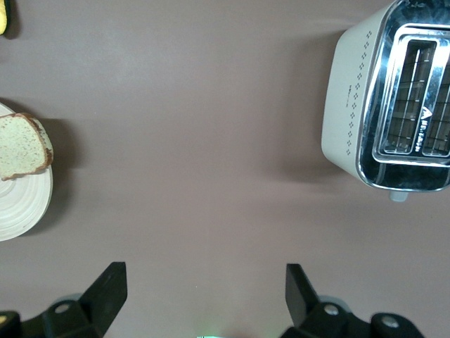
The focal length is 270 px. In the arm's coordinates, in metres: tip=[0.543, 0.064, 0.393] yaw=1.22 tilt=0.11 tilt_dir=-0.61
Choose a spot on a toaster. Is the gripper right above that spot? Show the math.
Toaster: pixel (387, 126)
Spot straight below the gripper: (225, 155)
Offset right in the picture ≈ 0.216 m
Offset up in the picture ≈ 0.070 m
Picture right, in the arm's axes = (cos(yaw), sin(yaw)) = (cos(1.22), sin(1.22)) = (0.344, 0.939)
Picture up, in the arm's axes = (-sin(yaw), cos(yaw)) = (-0.939, 0.344)
Move = offset right * picture right + offset up * picture up = 0.216 * (0.344, 0.939) + 0.070 * (-0.939, 0.344) = (0.009, 0.227) m
Target = tip + move = (0.543, 0.064) + (0.009, 0.227) = (0.552, 0.291) m
Length of the move = sqrt(0.009^2 + 0.227^2) = 0.227 m
Lined up (within 0.02 m)? 0.227 >= 0.02, so no
